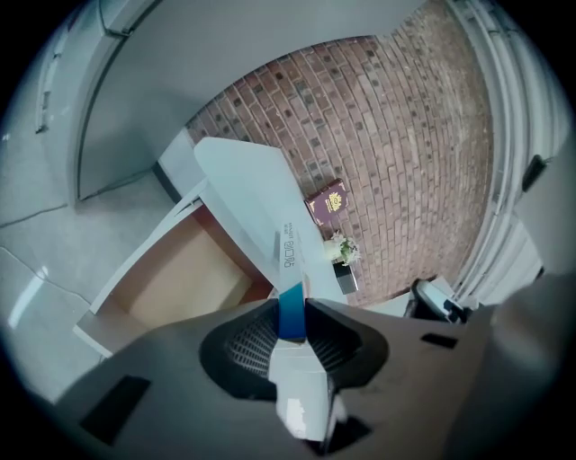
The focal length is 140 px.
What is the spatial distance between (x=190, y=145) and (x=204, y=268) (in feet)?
2.260

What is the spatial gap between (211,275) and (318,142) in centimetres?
68.8

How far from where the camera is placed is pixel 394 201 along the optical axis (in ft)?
2.292

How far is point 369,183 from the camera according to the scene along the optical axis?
0.661m

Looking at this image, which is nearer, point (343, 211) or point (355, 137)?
point (355, 137)

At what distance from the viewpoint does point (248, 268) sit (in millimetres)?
374

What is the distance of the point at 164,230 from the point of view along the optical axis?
17.9 cm

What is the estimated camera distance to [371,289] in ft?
3.838

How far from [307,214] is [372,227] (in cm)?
50.9

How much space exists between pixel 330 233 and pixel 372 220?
0.915 ft

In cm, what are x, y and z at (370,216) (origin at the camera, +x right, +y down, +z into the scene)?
(50.4, -8.4, 76.4)

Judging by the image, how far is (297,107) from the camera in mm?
491

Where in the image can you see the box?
(289,260)

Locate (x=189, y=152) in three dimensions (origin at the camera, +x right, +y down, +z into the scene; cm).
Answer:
(-54.2, -42.2, 58.0)

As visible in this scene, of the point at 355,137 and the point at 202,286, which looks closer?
the point at 202,286

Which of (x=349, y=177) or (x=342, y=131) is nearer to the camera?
(x=342, y=131)

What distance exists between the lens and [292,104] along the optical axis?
0.485 m

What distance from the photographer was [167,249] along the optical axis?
23.4cm
